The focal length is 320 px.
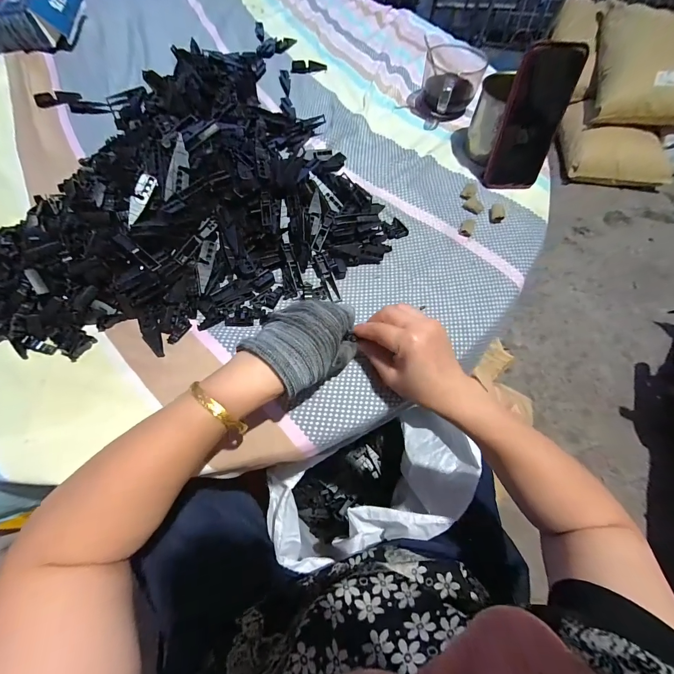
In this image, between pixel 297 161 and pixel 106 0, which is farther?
pixel 106 0

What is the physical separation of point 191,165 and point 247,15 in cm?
63.7

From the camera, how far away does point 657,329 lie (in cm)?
134.5

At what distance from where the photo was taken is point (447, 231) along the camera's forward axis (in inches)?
17.11

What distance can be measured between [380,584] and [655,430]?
123.8cm

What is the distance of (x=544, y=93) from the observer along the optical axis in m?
0.399

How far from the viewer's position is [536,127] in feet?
1.408

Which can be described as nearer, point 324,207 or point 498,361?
point 324,207

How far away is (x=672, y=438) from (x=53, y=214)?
1.555 meters

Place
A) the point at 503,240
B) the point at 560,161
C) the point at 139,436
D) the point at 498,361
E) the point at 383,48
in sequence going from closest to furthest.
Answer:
1. the point at 139,436
2. the point at 503,240
3. the point at 383,48
4. the point at 498,361
5. the point at 560,161

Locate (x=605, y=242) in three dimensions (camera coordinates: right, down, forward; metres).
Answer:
(1.254, -0.439, 1.512)

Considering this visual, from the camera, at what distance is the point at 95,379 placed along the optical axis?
33.0cm

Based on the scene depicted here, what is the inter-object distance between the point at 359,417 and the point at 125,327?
270 millimetres

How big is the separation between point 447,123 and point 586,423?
1132 mm

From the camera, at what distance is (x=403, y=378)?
0.944ft

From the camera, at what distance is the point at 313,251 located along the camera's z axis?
1.297 feet

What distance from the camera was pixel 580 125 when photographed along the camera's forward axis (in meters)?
1.757

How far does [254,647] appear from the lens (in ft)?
0.999

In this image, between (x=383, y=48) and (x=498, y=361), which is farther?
(x=498, y=361)

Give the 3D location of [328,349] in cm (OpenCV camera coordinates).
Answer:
(-0.7, 1.1, 27.0)

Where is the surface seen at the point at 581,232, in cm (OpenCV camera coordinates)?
(123.3, -52.8, 163.8)

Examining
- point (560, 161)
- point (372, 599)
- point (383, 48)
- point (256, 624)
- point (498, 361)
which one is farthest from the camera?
point (560, 161)

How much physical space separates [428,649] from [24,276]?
0.498 metres
